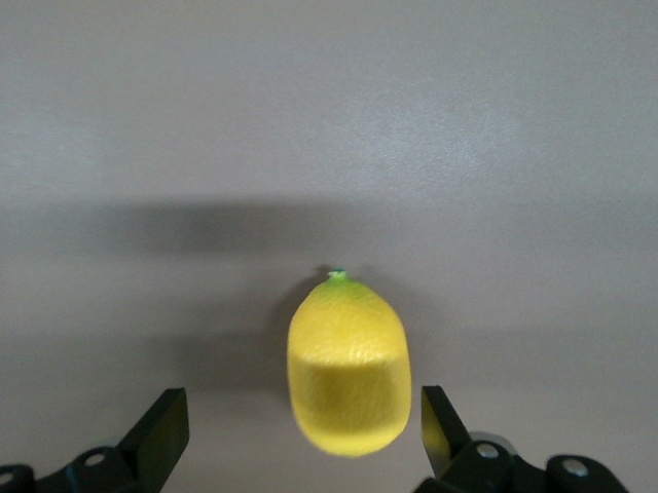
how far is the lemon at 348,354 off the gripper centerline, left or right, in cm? 1.8 centimetres right
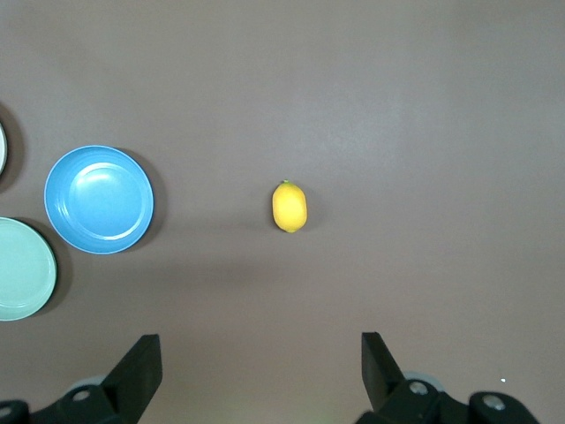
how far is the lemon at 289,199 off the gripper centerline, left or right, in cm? 2.3 centimetres right
